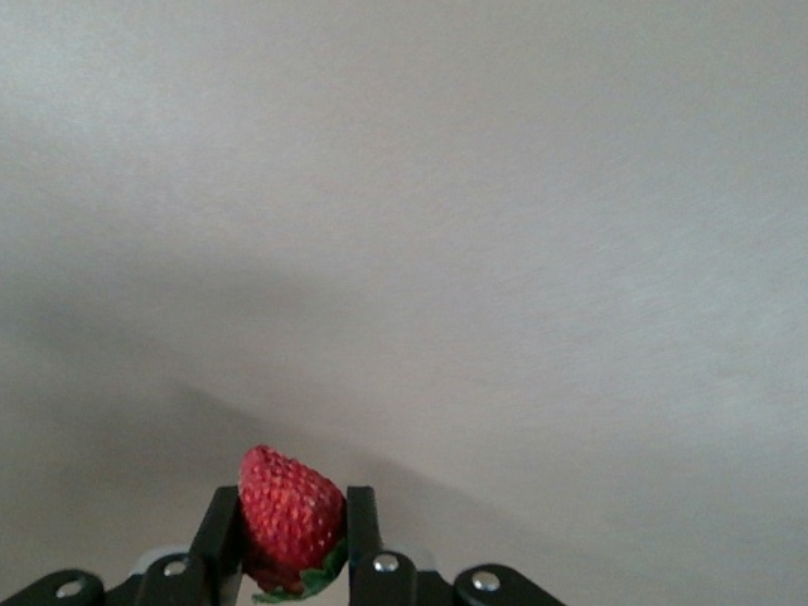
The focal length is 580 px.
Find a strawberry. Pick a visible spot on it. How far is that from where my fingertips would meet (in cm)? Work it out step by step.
Where the fingertips would meet: pixel (294, 516), depth ≈ 16.4 cm
Strawberry: pixel (294, 509), depth ≈ 13.9 cm
Ahead = object depth − fingertip depth = 13.9 − 16.4 = -2.5 cm
Right of the fingertips ≈ 0.1 cm
Down from the fingertips ≈ -1.1 cm
Distance = √(ahead² + right² + down²) = √((-2.5)² + 0.1² + (-1.1)²) = 2.7 cm
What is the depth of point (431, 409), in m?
0.205
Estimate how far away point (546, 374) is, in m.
0.200
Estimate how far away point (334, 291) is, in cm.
21.1
